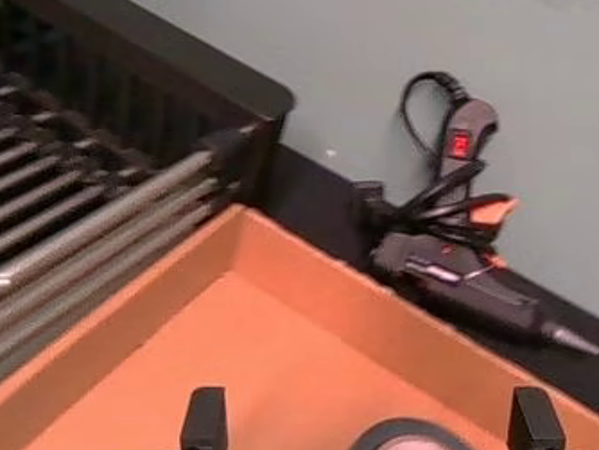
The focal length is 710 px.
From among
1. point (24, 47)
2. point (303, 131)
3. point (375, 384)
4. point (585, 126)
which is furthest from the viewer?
point (303, 131)

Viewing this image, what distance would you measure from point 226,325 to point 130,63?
0.13 meters

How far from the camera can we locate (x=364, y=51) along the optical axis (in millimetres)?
392

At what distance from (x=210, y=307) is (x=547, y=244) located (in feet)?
0.62

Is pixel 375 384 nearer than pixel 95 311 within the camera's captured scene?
No

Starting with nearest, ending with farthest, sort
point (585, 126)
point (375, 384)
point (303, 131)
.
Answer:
1. point (375, 384)
2. point (585, 126)
3. point (303, 131)

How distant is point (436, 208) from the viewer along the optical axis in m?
0.35

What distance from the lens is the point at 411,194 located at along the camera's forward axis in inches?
16.42

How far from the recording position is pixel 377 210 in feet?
1.21

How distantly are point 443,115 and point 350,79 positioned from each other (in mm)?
60

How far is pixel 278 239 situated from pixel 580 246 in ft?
0.55

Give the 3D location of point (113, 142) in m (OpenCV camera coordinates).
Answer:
(-0.099, -0.044, 0.384)

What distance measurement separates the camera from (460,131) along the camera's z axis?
35.2cm

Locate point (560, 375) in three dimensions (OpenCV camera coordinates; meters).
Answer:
(0.132, 0.076, 0.351)

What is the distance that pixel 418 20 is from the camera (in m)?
0.37

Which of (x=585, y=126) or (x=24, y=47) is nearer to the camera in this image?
(x=585, y=126)

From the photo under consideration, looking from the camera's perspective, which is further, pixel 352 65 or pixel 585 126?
pixel 352 65

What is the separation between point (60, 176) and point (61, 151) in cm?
1.5

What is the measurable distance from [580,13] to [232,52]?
0.709 ft

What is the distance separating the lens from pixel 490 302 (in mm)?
349

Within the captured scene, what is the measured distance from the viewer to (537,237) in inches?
15.21

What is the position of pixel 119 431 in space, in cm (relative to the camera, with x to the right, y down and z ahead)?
(-6.8, 7.9, 27.8)

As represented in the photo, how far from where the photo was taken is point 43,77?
1.310 ft
